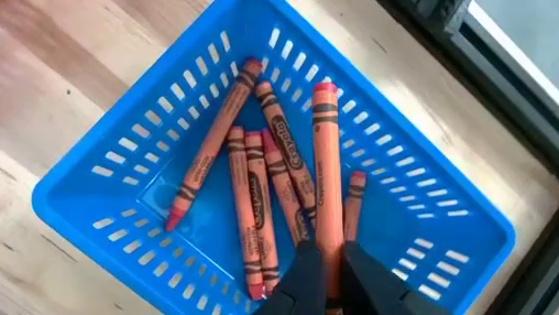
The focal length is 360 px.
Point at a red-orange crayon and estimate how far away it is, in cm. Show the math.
Position in the image: (236, 137)
Edges: (233, 127), (257, 298)
Apparent size = √((257 - 233)² + (298 - 127)²) = 173 px
True size ≈ 8.6 cm
Distance = focal length · true size / apparent size = 360 · 8.6 / 173 = 17.9 cm
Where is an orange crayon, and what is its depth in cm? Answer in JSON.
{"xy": [277, 166], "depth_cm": 17.9}
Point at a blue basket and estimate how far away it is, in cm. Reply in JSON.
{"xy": [436, 231], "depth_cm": 18.6}
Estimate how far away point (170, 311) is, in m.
0.12
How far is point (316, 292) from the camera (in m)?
0.07
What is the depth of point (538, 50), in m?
0.25
